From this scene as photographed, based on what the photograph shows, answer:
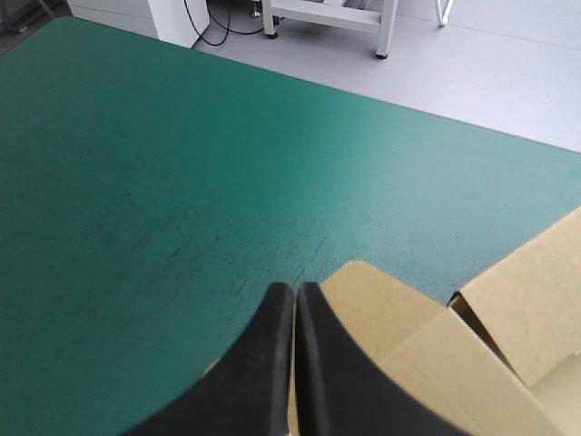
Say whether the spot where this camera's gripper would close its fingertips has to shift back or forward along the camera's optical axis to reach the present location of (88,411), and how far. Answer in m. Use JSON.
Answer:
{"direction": "forward", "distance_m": 0.321}

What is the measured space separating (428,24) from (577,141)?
0.870 meters

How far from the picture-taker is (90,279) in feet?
1.748

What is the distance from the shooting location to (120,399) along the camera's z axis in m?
0.449

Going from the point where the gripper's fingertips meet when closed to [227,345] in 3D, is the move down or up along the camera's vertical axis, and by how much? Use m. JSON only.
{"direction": "down", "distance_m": 0.126}

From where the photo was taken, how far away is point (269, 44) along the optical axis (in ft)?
6.769

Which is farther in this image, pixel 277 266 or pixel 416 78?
pixel 416 78

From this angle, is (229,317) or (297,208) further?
(297,208)

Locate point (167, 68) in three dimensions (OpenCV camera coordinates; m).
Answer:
(-0.212, -0.223, 0.785)

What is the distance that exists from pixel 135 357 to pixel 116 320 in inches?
1.99

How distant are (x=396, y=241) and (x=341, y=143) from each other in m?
0.179

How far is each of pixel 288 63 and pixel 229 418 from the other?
200.8 centimetres

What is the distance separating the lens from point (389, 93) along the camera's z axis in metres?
1.830

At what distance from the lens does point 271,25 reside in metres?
2.061

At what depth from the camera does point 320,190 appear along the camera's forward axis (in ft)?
1.996

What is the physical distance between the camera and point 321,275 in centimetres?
52.8

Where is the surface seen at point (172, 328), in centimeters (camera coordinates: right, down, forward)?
(-12.7, 14.4, 49.3)

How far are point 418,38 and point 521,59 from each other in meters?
0.441

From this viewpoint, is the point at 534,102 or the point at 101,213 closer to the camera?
the point at 101,213

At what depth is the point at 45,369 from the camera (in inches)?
18.45

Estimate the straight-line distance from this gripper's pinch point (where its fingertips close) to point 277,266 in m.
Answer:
0.419

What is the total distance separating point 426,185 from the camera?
0.609 metres

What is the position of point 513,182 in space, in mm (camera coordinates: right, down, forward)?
(302, -20, 610)

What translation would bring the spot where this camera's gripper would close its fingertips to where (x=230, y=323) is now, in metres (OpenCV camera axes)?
(-0.066, 0.107, 0.372)

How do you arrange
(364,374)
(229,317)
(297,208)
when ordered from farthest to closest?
(297,208) > (229,317) > (364,374)

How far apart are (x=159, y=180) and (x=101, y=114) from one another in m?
0.179

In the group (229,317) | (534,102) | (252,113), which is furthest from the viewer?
(534,102)
